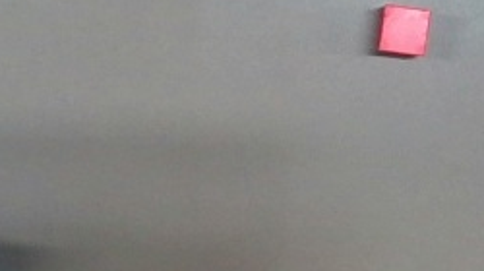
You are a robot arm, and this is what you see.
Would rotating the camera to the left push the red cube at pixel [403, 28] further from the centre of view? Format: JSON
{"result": "yes"}

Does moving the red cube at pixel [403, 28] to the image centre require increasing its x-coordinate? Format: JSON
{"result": "no"}

